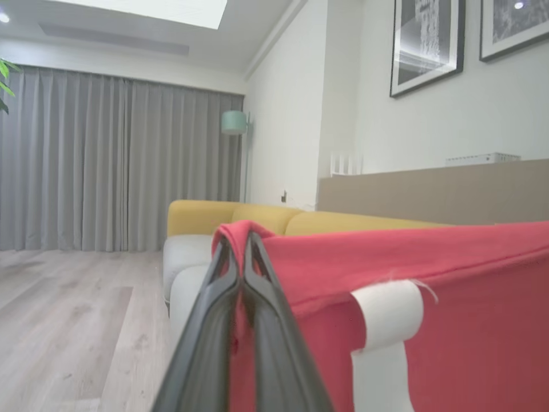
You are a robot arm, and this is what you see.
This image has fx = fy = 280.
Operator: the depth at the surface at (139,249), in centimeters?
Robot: Roughly 323.7 centimeters from the viewpoint.
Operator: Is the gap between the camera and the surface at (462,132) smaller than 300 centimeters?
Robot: yes
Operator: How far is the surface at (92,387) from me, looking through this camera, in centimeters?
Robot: 90.8 centimeters.
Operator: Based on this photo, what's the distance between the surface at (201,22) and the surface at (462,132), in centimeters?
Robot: roughly 247.1 centimeters
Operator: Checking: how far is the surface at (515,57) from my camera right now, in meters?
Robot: It's 1.177 meters away.
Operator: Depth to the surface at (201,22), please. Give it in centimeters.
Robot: The camera is 266.0 centimeters from the surface at (201,22).
